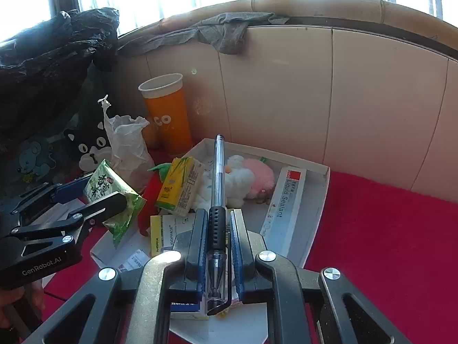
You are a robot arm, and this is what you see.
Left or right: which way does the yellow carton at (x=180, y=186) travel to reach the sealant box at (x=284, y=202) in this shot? right
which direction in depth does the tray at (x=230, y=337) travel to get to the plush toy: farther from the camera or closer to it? farther
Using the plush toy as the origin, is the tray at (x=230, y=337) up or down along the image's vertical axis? down
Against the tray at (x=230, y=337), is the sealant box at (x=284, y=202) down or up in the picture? up
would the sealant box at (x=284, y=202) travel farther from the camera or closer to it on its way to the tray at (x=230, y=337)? closer
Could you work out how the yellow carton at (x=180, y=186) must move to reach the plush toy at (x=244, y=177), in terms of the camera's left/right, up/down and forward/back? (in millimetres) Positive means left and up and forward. -80, 9, 21
